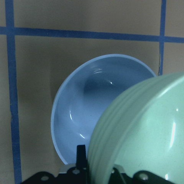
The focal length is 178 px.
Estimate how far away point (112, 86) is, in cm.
26.2
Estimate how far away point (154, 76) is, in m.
0.216
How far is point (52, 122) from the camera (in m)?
0.183
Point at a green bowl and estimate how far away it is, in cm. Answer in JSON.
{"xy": [150, 134], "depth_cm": 17.3}
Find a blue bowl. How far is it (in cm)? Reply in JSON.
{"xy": [92, 107], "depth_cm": 26.6}
